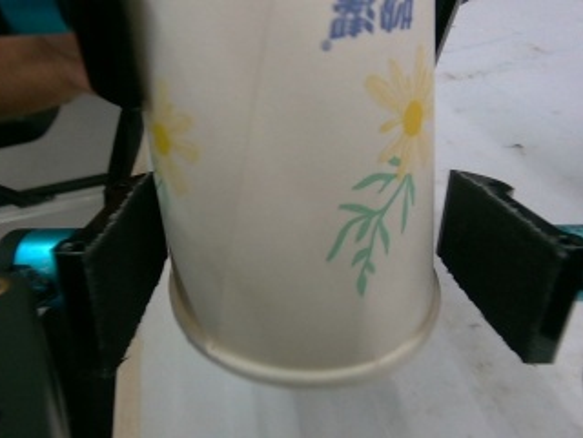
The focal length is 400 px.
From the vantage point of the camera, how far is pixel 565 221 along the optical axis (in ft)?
0.717

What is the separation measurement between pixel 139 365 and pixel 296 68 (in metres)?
0.161

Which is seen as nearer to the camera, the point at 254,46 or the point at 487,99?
the point at 254,46

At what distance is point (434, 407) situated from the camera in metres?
0.155

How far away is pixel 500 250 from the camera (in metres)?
0.095

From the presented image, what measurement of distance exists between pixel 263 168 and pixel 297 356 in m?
0.051

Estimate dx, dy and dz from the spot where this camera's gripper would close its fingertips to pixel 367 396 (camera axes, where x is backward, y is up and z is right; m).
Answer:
(-0.048, -0.063, 0.028)

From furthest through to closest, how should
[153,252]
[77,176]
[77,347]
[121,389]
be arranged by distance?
[77,176] > [121,389] > [153,252] > [77,347]

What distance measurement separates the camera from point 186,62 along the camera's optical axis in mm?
79

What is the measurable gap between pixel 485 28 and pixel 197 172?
458 mm

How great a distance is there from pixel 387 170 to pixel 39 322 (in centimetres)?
6.5

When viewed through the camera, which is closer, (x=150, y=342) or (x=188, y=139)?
(x=188, y=139)

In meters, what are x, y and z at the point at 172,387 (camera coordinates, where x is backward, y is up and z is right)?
(-0.172, -0.075, -0.053)

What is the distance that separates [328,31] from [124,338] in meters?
0.075

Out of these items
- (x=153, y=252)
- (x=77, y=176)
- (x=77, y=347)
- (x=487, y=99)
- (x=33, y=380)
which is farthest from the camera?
(x=77, y=176)

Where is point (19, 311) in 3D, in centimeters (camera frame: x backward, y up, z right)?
(-5.9, -1.4, -4.3)

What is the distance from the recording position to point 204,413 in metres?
0.162

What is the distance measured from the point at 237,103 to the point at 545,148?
0.260 m

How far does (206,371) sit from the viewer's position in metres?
0.176

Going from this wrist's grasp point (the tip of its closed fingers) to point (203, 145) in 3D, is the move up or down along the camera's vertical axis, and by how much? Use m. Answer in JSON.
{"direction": "up", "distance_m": 0.024}

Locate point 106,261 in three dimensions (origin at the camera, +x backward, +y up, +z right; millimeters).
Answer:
(-77, -9, -37)

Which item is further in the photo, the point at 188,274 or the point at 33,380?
the point at 188,274

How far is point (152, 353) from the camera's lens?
186 mm

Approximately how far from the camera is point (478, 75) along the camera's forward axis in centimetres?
35.7

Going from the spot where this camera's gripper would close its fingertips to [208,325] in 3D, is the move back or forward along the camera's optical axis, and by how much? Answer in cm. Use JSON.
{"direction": "back", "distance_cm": 2.1}

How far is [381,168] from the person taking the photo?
0.075 metres

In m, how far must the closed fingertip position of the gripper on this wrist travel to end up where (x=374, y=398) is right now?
0.085
